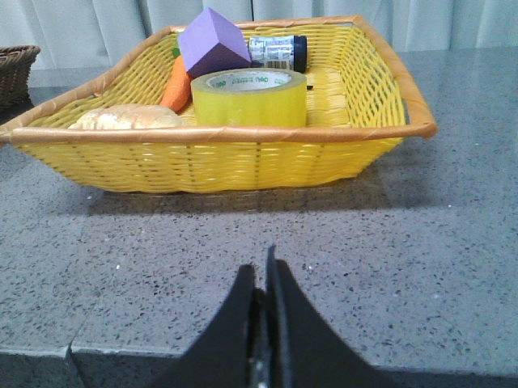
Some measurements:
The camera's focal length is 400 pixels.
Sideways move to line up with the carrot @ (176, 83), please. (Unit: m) Left 0.101m
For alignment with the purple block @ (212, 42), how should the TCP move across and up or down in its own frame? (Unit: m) Left 0.057m, up 0.063m
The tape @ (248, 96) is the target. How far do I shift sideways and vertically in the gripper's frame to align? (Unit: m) Left 0.011m, up 0.022m
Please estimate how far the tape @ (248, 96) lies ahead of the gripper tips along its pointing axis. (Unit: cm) About 24.4cm
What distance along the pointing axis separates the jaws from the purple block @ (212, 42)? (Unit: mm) About 393mm
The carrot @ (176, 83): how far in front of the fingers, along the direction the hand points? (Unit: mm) About 386mm
